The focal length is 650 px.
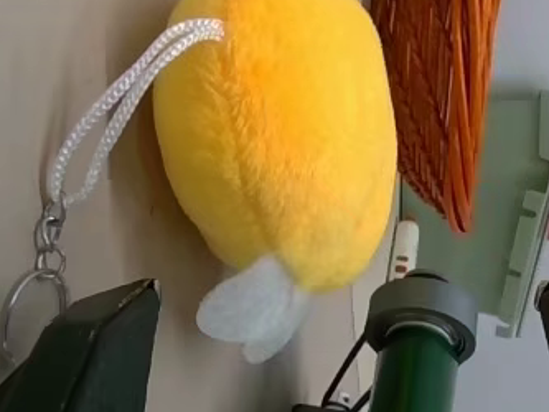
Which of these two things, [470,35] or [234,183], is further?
[470,35]

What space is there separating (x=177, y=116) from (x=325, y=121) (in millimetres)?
28

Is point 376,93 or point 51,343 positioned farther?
point 376,93

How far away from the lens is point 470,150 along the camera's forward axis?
0.362 m

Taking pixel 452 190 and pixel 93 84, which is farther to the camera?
pixel 452 190

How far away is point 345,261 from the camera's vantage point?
0.144 meters

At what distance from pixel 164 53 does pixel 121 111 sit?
0.040ft

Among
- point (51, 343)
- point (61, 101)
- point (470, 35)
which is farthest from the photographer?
point (470, 35)

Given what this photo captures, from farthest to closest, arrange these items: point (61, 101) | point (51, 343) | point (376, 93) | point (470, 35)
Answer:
point (470, 35) → point (376, 93) → point (61, 101) → point (51, 343)

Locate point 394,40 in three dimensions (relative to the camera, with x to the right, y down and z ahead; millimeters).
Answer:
(67, -91, 368)

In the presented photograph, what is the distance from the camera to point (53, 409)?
0.214 ft

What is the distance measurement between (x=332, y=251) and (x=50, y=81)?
0.212ft

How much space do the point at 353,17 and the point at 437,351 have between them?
126 millimetres

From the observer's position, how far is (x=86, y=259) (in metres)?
0.115

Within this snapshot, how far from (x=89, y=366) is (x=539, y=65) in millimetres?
667

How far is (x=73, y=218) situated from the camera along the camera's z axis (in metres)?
0.110

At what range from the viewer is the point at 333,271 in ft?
0.468

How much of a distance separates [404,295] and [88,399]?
0.171 m

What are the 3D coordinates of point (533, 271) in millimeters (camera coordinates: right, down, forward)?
(265, 67, 657)

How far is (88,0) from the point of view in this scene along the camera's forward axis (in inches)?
4.48

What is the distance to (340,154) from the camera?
0.128 meters

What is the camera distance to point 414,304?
22.3 cm

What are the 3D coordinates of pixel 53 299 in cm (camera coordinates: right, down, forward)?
(-3.6, 1.5, 10.7)
